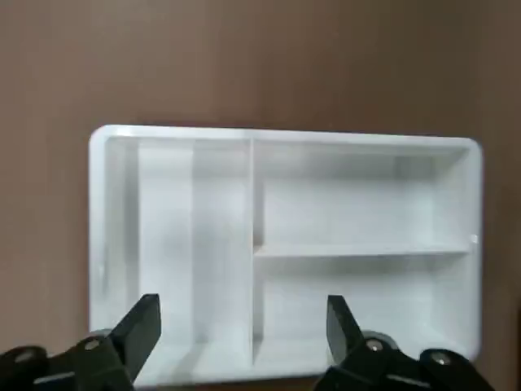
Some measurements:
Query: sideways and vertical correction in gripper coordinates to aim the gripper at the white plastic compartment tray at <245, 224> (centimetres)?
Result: left 0.4, up 2.7
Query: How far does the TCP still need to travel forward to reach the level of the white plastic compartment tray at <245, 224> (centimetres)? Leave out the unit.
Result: 6.2
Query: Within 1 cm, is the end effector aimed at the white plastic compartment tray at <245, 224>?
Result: no
